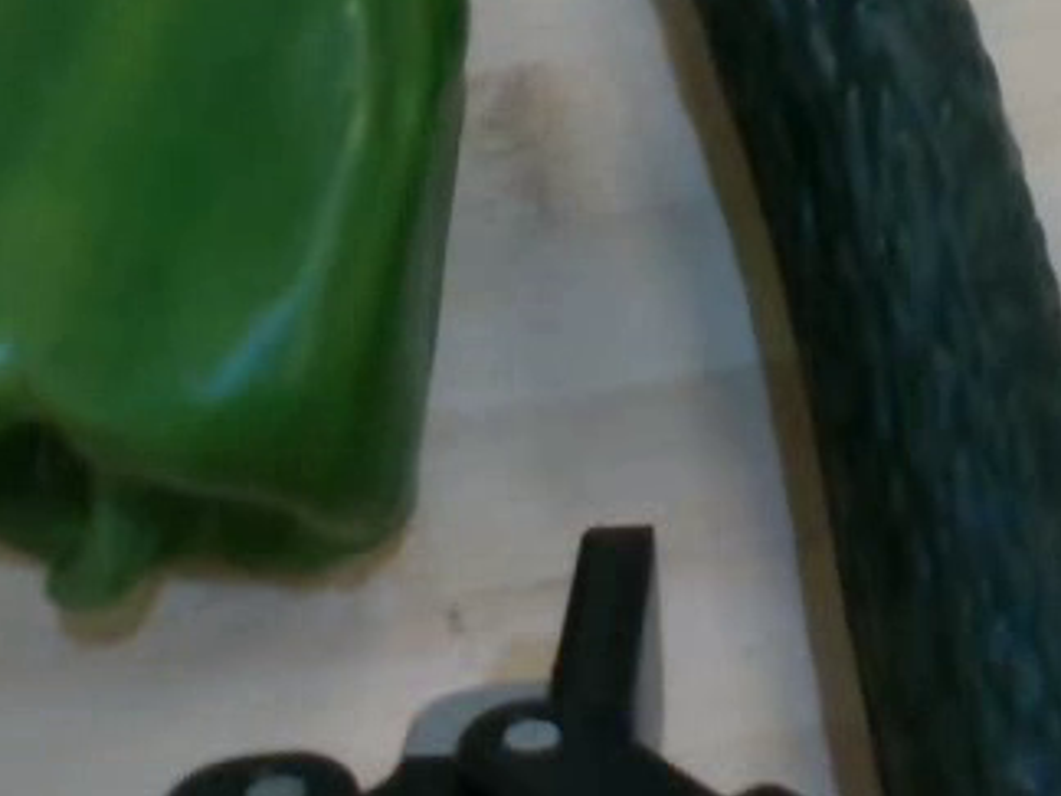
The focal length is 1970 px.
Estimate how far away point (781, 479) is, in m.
0.265
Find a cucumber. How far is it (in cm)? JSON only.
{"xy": [1036, 761], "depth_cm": 21.7}
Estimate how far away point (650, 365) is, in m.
0.269
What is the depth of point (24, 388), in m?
0.202
